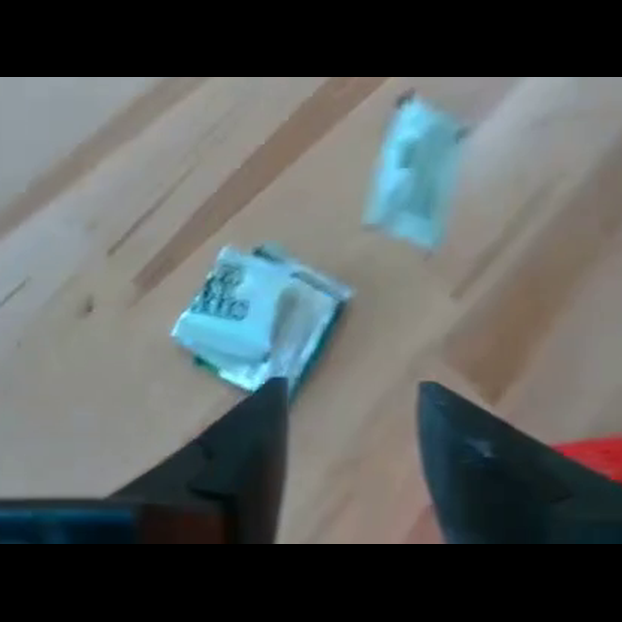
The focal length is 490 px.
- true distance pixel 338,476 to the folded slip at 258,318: 6.8 centimeters
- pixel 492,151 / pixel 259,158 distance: 11.4 centimeters
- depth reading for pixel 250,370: 17.5 centimeters
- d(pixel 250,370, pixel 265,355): 0.7 centimeters
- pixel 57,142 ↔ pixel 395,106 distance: 13.7 centimeters
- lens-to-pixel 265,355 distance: 17.6 centimeters
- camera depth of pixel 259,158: 19.1 centimeters
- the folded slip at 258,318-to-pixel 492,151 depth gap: 5.5 centimeters
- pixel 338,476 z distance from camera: 18.3 centimeters
